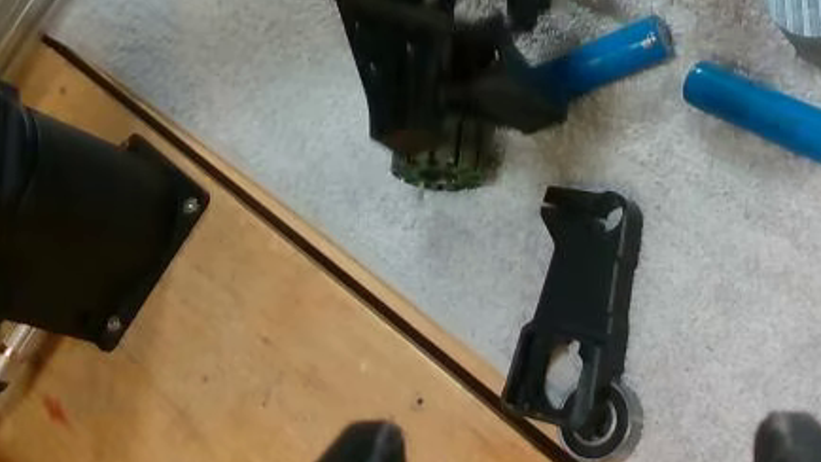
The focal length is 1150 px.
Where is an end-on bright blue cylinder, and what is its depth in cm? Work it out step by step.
Position in the image: (640, 46)
Opposite edges: (552, 83), (670, 32)
Span in pixels = sqrt((670 - 552)^2 + (83 - 32)^2) = 129 px
Actual span ≈ 5.3 cm
Depth = focal length * actual span / span in pixels = 1150 * 5.3 / 129 = 47.2 cm
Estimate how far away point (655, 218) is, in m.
0.447
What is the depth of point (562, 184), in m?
0.474
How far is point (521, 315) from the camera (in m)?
0.464
